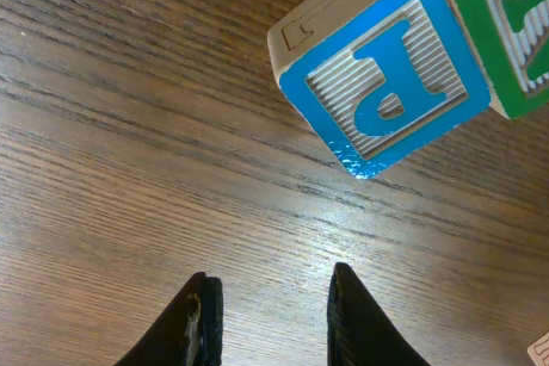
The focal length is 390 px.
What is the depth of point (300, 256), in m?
0.134
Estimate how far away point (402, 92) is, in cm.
6.9
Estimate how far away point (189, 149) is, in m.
0.110
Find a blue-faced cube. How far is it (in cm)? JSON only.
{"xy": [381, 79], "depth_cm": 6.8}
